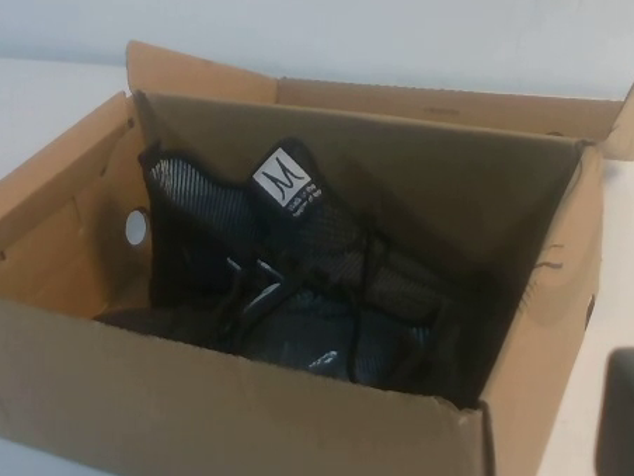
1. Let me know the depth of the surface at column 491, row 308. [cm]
47.8 cm
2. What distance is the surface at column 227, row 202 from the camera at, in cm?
52.3 cm
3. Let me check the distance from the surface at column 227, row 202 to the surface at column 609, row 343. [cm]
24.7 cm
